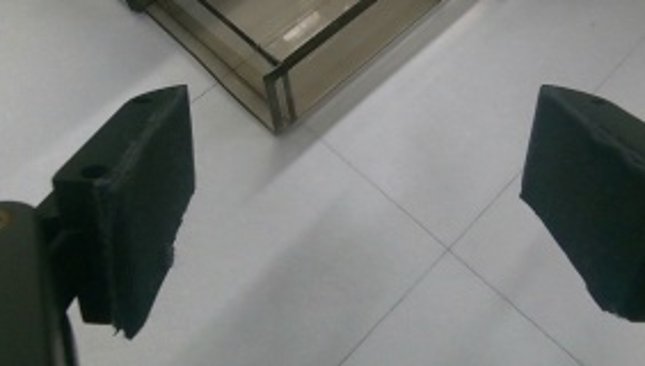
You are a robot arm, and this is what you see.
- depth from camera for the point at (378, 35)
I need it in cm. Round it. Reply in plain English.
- From the viewpoint of this photo, the point at (378, 35) is 16 centimeters away.
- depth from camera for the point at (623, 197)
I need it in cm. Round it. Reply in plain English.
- From the viewpoint of this photo, the point at (623, 197) is 7 centimeters away.
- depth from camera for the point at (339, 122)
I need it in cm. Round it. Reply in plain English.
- From the viewpoint of this photo, the point at (339, 122) is 16 centimeters away.
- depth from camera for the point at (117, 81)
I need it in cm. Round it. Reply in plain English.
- From the viewpoint of this photo, the point at (117, 81) is 17 centimeters away.
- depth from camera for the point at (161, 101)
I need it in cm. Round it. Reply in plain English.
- From the viewpoint of this photo, the point at (161, 101) is 9 centimeters away.
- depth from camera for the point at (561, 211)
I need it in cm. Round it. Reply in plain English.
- From the viewpoint of this photo, the point at (561, 211) is 9 centimeters away.
